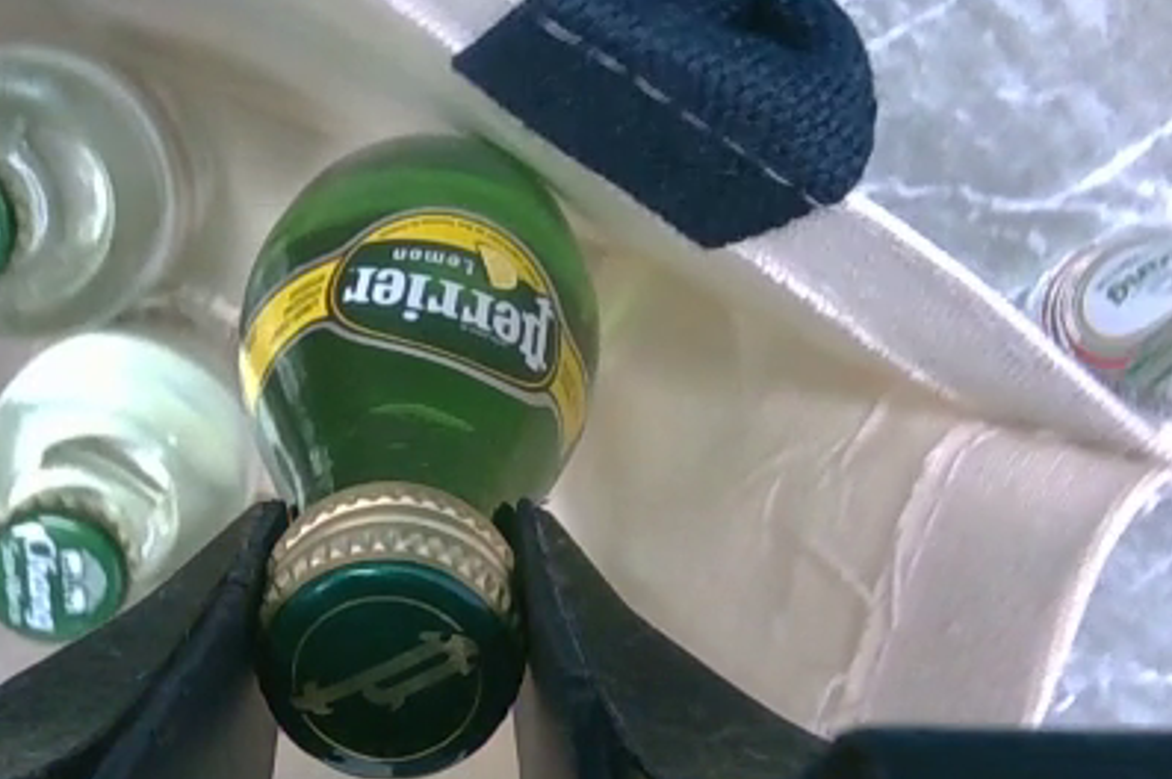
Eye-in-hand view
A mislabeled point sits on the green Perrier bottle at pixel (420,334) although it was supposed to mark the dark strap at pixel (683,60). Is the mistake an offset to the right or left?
left
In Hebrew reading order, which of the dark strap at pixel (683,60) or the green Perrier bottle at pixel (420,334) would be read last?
the green Perrier bottle
